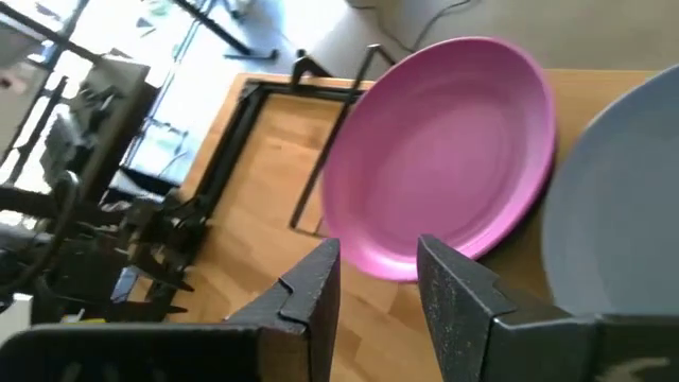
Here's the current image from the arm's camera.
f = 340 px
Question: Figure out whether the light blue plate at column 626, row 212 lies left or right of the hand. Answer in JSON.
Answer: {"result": "right"}

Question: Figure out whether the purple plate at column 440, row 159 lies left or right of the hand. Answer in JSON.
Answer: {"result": "right"}

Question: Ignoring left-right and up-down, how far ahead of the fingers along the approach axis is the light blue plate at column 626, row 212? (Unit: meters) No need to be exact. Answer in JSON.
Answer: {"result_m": 0.08}

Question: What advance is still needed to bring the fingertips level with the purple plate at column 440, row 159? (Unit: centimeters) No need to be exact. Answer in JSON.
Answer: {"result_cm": 16}

